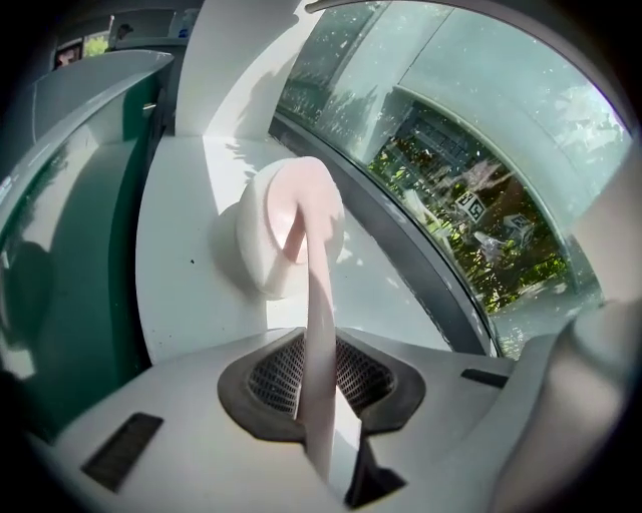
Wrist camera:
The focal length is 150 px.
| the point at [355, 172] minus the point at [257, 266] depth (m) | 0.17 |
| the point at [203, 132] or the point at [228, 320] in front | point at [228, 320] |
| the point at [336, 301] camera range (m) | 0.15 |
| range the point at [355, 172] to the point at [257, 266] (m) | 0.27 |
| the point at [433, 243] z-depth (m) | 0.24 |
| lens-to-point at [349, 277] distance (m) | 0.18 |
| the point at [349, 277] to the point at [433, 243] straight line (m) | 0.19 |
